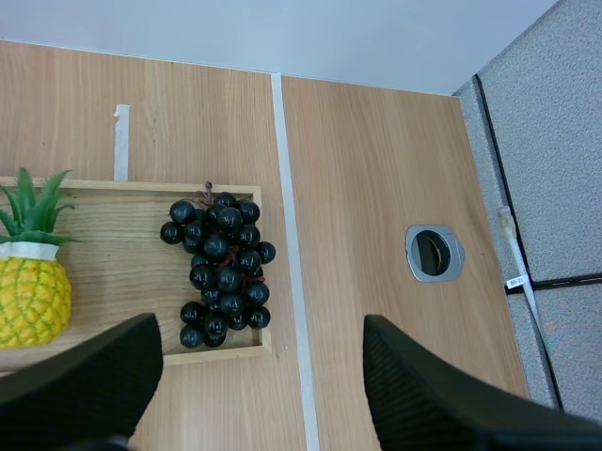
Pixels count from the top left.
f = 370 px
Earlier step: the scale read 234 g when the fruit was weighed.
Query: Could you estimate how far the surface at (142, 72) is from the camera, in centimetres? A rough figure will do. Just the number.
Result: 38
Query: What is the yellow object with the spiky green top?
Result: A toy pineapple
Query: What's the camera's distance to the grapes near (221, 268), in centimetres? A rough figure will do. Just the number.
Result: 30
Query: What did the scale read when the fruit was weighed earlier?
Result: The scale read 234 g.
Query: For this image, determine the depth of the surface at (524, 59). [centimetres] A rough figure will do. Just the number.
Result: 42
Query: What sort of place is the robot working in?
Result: It is working at a desk or table next to grey, fabric-like partition panels.
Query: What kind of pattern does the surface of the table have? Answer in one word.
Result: Woodgrain
